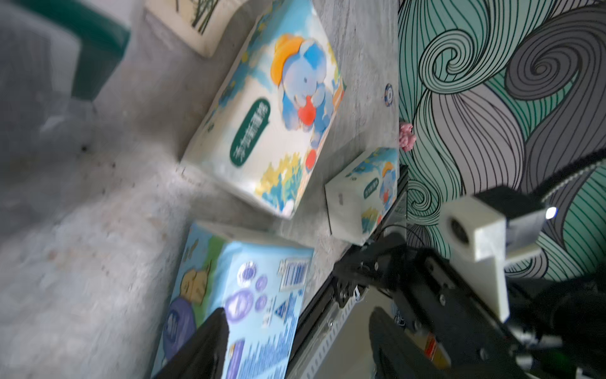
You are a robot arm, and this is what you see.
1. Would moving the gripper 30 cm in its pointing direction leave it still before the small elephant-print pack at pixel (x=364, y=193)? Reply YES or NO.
NO
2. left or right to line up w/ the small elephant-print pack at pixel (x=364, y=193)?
Right, as far as I can tell.
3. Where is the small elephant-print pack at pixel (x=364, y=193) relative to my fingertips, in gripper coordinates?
Move the gripper 8.3 cm right, 3.5 cm down and 17.9 cm forward.
